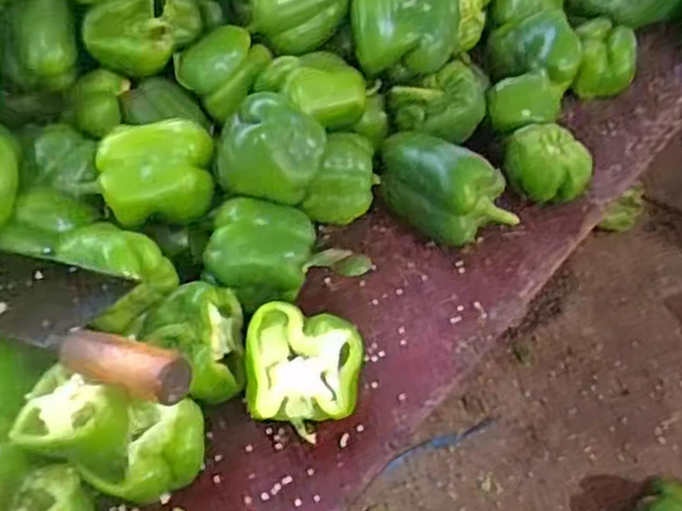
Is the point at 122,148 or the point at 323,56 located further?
the point at 323,56

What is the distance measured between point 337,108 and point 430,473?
459 mm

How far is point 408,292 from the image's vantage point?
0.689 metres

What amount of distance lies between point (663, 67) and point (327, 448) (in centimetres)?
67.2

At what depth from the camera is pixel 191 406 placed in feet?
1.799

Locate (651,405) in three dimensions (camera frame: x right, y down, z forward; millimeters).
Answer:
(398, 193, 953)

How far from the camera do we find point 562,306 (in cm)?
107.0

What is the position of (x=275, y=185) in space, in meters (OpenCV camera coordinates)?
(-0.054, -0.058, 0.627)

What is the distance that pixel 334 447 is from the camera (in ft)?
1.918

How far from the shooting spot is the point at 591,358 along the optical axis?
3.342 feet

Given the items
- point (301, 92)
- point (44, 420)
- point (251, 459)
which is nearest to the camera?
point (44, 420)

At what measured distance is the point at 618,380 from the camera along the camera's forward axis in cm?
99.2

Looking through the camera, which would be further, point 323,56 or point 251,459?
point 323,56

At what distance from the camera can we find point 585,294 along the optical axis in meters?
1.104

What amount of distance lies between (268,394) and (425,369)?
0.141 metres

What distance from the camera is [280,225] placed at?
638 mm

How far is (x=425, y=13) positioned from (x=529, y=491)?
0.550 metres

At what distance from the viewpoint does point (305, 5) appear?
72.1 centimetres

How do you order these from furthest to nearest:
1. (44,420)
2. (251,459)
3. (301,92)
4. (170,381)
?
(301,92) → (251,459) → (44,420) → (170,381)

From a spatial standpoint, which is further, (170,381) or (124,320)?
(124,320)

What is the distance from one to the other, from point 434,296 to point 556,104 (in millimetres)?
285

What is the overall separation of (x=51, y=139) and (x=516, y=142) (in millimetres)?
433

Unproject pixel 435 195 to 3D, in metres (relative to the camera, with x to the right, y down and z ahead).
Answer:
(0.087, -0.055, 0.690)
